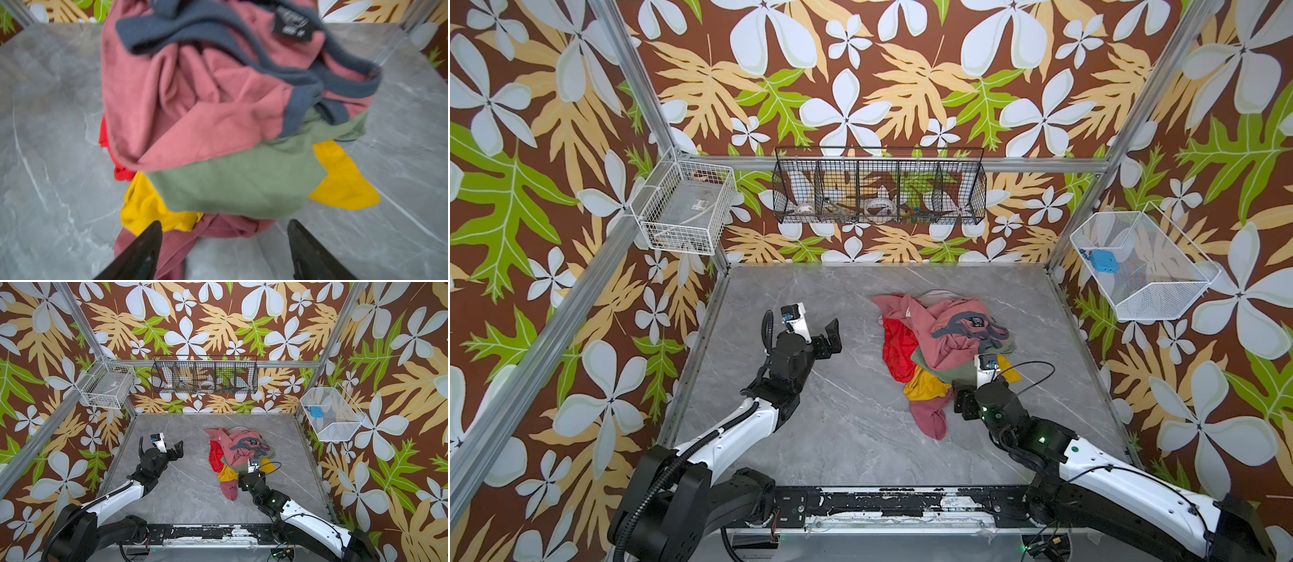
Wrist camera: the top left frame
### How far does the cloth seen at column 155, row 208 lie from the point of view of this shot?
1. 6.8 inches 2. 25.3 inches 3. 13.1 inches
1

### Where is the cloth seen at column 155, row 208 left-right relative to the gripper fingers, and how far?
1. right: 2.9 inches 2. left: 2.9 inches
2

